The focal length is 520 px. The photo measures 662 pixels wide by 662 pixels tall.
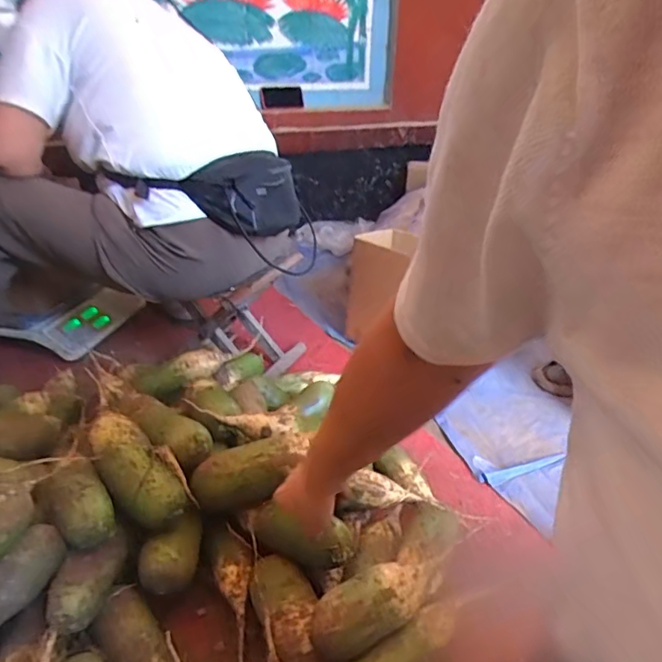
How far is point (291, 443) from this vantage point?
0.69m

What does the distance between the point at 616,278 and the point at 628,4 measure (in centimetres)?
7.5

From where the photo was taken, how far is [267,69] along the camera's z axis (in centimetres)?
181.3

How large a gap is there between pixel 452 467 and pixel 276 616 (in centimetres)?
42.6

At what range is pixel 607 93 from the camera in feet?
0.50

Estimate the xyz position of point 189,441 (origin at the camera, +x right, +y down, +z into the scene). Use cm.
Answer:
(-18.3, 14.3, 67.8)

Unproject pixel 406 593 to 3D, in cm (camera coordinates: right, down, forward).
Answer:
(8.3, 29.2, 58.2)

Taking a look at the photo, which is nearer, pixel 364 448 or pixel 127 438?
pixel 364 448

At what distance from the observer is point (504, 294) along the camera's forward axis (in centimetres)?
21.8

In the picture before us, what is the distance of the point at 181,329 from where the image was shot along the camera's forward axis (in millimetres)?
1350

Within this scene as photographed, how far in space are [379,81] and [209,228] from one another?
1.49 metres

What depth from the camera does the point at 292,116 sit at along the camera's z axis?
1.92 metres

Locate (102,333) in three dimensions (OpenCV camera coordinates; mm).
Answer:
(-546, 6, 1255)

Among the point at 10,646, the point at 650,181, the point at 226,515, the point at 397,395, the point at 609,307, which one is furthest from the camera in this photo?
the point at 226,515

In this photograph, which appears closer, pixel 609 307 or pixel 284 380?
pixel 609 307

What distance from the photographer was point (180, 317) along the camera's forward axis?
135.0 centimetres

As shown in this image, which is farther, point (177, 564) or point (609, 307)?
point (177, 564)

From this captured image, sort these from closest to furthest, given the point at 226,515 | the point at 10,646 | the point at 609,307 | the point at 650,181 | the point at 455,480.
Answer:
the point at 650,181 → the point at 609,307 → the point at 10,646 → the point at 226,515 → the point at 455,480

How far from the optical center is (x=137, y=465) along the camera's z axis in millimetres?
640

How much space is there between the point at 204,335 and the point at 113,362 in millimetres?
192

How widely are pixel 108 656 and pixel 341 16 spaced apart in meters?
1.98

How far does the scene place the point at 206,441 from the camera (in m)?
0.69

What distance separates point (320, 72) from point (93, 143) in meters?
1.33
